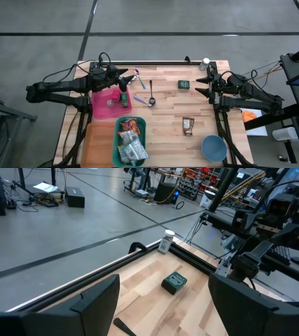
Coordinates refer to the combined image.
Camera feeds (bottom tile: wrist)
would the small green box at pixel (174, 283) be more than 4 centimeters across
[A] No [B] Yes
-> B
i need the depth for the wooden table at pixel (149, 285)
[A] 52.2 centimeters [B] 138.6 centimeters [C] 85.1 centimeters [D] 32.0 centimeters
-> A
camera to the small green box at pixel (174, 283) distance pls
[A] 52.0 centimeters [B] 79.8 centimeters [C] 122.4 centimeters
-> A
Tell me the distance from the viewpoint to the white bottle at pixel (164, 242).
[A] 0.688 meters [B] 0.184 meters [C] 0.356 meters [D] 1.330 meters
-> A
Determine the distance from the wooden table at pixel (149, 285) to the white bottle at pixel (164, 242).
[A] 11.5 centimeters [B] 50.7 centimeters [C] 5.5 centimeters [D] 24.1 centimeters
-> D
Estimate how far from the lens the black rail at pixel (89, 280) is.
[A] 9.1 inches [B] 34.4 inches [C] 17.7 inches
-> C
